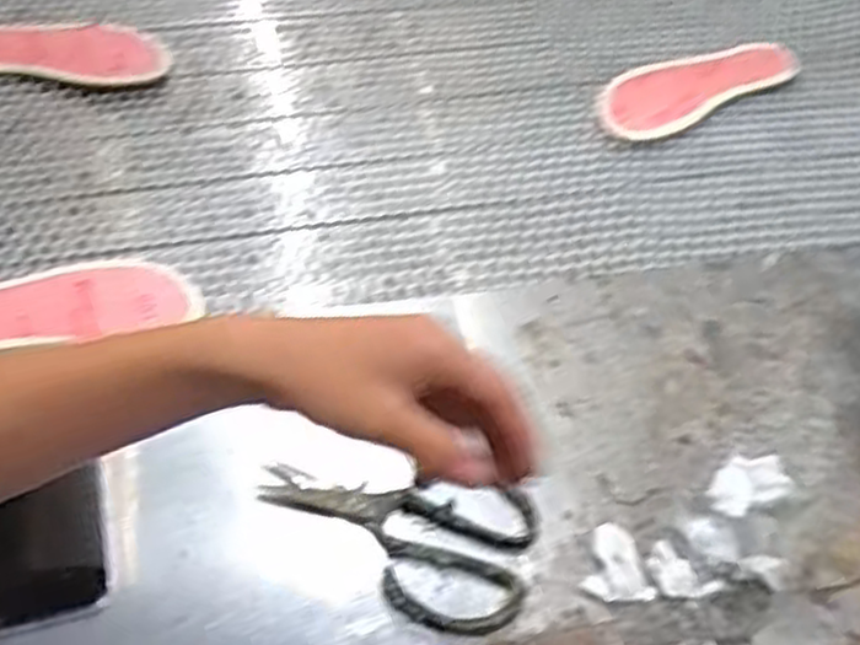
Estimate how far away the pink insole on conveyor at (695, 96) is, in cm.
92.2
